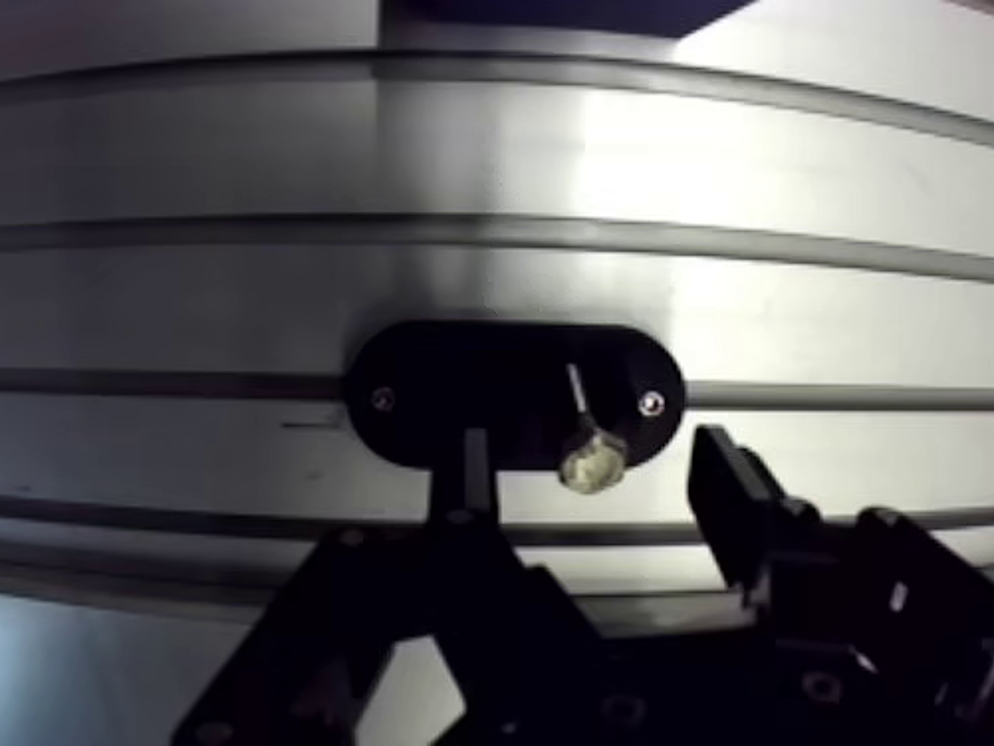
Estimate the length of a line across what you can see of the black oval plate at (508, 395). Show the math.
True size: about 10.5 cm
Edges: (341, 390), (684, 402)
Size in pixels = sqrt((684 - 341)^2 + (402 - 390)^2) = 343 px
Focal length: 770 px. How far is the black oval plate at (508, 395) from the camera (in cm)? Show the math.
Depth = focal length * true size / size in pixels = 770 * 10.5 / 343 = 23.6 cm
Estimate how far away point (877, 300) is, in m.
0.231
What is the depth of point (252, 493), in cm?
24.6
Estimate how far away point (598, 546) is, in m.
0.255
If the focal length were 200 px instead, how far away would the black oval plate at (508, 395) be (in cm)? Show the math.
Depth = focal length * true size / size in pixels = 200 * 10.5 / 343 = 6.1 cm
